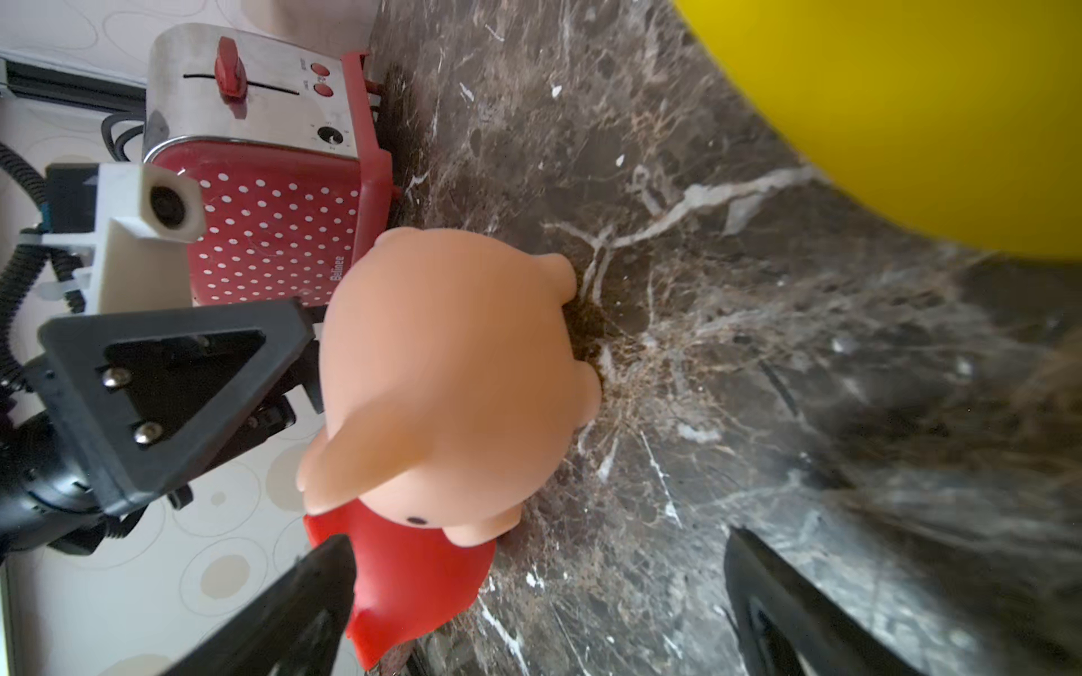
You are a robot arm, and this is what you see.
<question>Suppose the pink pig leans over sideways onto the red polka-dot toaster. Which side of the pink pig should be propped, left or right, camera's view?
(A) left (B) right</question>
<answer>A</answer>
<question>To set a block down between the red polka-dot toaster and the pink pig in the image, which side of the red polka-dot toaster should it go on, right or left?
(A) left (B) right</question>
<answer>B</answer>
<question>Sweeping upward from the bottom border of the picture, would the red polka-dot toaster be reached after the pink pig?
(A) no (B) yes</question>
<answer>B</answer>
